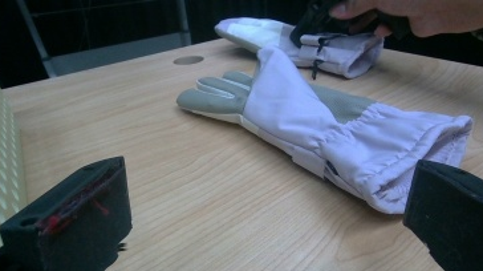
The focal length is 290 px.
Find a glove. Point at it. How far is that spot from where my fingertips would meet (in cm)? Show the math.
Where the fingertips would meet: pixel (264, 178), depth ~ 11.4 cm
Glove: pixel (343, 55), depth ~ 35.3 cm
Ahead = object depth - fingertip depth = 35.3 - 11.4 = 23.9 cm
Right of the fingertips ~ 11.7 cm
Down from the fingertips ~ -13.6 cm
Distance = sqrt(ahead**2 + right**2 + down**2) = sqrt(23.9**2 + 11.7**2 + (-13.6)**2) = 29.9 cm
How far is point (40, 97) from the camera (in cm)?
37.0
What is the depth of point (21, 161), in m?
0.24
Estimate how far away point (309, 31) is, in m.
0.38
